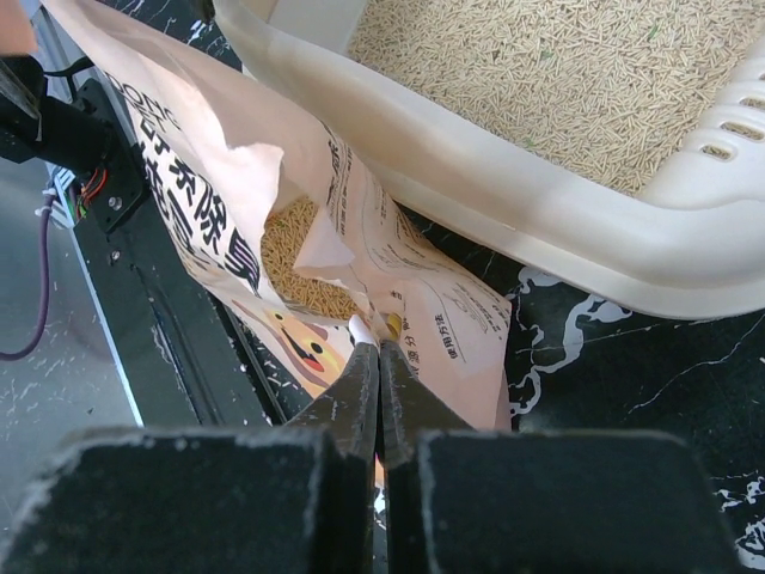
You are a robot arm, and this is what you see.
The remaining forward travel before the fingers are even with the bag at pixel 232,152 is thirty-three millimetres.
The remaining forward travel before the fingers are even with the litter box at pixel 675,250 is forty-seven millimetres.
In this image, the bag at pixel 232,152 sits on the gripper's left.
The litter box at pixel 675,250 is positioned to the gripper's right.
